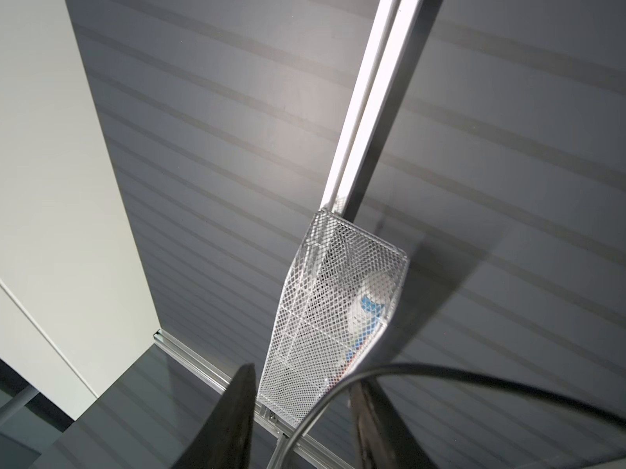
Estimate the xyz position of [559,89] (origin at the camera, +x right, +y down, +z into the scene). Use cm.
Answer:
(19.2, -10.6, 21.0)

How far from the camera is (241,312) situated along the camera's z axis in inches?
24.73

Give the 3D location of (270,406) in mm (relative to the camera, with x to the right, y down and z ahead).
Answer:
(-77, 290, 478)

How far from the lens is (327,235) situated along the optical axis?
0.301m

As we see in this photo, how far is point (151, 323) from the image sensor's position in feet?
3.000

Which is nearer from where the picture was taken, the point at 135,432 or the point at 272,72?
the point at 272,72

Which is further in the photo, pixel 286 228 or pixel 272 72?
pixel 286 228

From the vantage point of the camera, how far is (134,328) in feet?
2.902

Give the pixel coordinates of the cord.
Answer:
(429,371)

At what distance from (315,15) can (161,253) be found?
0.599 m

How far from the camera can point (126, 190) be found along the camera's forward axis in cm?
56.1

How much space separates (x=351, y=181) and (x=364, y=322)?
14.1cm

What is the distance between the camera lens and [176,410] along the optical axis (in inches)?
32.83

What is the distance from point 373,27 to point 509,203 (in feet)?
0.661

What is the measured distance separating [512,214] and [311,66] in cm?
24.9

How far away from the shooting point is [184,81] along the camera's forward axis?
0.348 metres

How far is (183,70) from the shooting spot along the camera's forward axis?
33.9 cm
